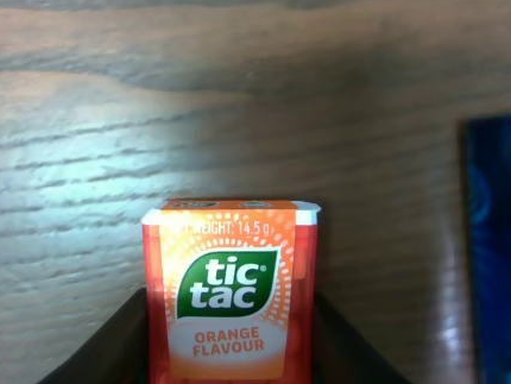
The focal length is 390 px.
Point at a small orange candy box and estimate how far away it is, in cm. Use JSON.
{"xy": [228, 249], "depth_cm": 8.2}
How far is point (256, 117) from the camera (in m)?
0.100
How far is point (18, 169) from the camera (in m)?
0.099
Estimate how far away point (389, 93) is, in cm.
10.1
